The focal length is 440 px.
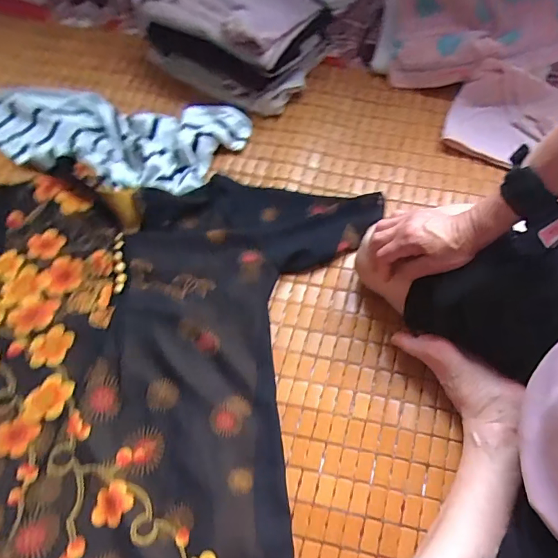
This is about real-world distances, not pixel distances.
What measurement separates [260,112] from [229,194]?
0.649 feet

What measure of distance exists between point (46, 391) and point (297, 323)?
1.036ft

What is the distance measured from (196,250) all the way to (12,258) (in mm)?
261

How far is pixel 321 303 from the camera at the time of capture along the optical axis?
61.1 cm

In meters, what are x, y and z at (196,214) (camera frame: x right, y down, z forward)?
(-0.112, -0.092, 0.700)

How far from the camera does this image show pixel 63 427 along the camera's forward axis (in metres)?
0.562

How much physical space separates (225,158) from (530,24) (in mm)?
559

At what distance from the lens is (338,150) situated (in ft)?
2.478

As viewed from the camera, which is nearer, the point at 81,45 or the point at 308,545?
the point at 308,545

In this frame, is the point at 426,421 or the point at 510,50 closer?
the point at 426,421

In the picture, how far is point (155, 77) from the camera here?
0.909 m

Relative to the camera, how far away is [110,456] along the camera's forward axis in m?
0.546

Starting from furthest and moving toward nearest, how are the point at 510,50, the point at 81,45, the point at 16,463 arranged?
the point at 81,45 > the point at 510,50 > the point at 16,463

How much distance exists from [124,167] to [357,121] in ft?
1.284

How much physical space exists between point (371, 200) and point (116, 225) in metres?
0.384

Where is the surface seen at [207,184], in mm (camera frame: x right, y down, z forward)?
(-98, -141, 727)

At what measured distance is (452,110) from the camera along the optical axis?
738 millimetres

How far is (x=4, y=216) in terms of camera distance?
0.731m

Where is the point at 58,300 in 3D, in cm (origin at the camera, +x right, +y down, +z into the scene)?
(-29.5, 3.6, 67.7)

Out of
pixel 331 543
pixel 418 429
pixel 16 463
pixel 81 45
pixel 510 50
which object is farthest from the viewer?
pixel 81 45

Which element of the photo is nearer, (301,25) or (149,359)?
(149,359)

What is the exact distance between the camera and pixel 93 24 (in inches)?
40.45

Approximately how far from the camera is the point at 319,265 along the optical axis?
635mm
